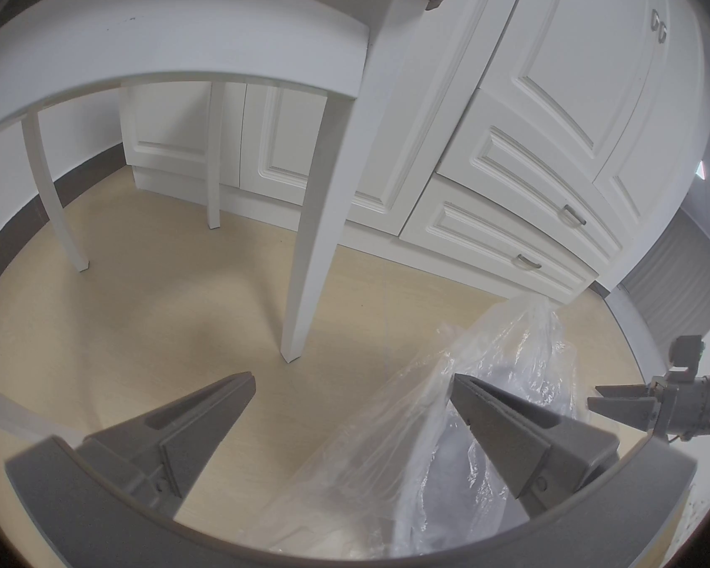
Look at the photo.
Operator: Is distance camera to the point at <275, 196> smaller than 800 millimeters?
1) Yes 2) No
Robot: 1
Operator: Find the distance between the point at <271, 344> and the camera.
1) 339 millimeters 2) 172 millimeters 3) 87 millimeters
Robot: 1
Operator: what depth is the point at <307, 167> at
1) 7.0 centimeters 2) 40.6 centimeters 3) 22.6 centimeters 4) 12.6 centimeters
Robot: 2
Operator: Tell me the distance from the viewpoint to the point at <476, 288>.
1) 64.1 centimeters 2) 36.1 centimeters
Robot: 1
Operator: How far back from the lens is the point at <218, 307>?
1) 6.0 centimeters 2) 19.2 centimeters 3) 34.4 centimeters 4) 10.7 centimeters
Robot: 3
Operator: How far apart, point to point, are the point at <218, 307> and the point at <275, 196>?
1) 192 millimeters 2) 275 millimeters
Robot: 2
